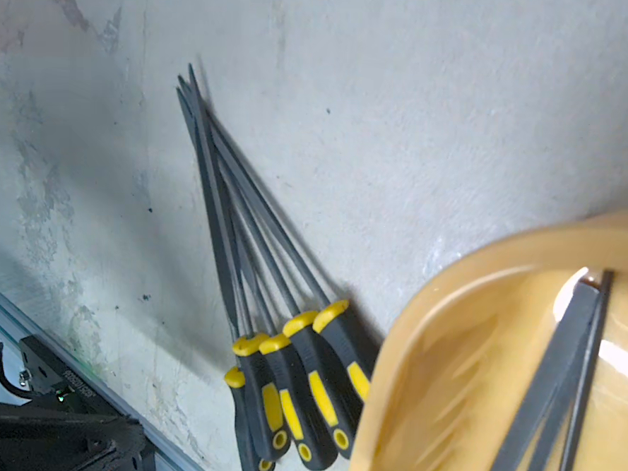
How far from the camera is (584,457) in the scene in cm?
13.3

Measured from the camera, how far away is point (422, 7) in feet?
0.467

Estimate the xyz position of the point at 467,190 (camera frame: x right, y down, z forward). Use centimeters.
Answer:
(4.9, -1.3, 14.6)

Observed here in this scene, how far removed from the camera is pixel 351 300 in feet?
0.642

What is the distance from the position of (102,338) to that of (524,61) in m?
0.359

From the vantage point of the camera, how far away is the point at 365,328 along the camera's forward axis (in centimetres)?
19.4

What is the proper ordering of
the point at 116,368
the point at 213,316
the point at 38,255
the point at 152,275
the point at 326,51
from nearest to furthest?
the point at 326,51 < the point at 213,316 < the point at 152,275 < the point at 116,368 < the point at 38,255

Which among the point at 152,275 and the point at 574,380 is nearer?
the point at 574,380

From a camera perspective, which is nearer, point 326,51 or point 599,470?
point 599,470

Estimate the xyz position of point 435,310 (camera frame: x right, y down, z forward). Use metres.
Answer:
(0.023, 0.013, 0.084)

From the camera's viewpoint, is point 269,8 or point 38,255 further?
point 38,255

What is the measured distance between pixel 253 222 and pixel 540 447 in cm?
14.7

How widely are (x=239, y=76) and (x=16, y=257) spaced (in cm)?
35.5

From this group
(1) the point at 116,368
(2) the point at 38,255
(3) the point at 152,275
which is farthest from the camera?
(2) the point at 38,255

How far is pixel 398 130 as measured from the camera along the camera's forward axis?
159 millimetres

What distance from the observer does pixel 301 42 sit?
180 millimetres

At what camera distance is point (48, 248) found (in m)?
0.414

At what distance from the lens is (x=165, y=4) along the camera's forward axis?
23.1cm

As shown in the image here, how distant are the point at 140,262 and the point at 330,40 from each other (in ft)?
0.651

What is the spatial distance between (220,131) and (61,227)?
0.703ft

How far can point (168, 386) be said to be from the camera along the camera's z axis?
1.104 ft

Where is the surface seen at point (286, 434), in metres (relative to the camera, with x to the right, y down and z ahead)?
(-0.011, 0.091, 0.237)
